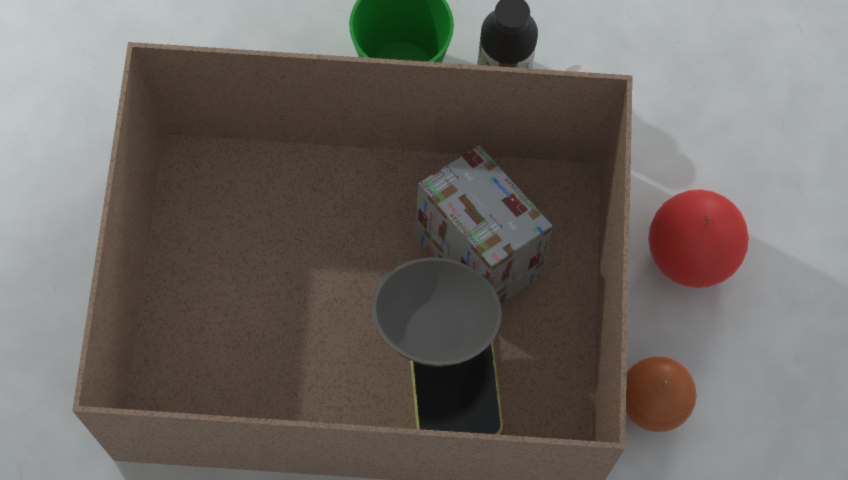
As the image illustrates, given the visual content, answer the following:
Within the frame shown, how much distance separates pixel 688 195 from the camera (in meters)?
1.272

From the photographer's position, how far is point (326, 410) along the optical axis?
1.268m

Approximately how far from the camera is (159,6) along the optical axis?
1.402 m

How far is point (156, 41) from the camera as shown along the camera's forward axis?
4.557 ft

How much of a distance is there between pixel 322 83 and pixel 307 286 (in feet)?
0.599

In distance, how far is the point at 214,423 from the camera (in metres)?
1.101

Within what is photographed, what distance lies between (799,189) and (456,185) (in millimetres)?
326

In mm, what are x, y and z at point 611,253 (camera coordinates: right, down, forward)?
(151, 11, 1222)

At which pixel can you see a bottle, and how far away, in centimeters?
(508, 36), 128.3 centimeters

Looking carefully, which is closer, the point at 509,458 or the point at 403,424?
the point at 509,458

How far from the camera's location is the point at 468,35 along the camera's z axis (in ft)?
4.580

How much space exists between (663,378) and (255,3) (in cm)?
51.5

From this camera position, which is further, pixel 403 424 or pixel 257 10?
pixel 257 10

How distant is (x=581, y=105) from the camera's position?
1.242 meters

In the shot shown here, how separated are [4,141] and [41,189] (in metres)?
0.059

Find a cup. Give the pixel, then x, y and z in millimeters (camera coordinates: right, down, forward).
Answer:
[402, 29], at (-19, -191, 1371)

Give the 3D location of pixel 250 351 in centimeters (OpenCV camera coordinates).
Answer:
(-14.7, 9.5, 128.4)

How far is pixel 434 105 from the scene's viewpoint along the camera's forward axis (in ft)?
4.137

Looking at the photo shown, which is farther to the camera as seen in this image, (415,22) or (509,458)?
(415,22)
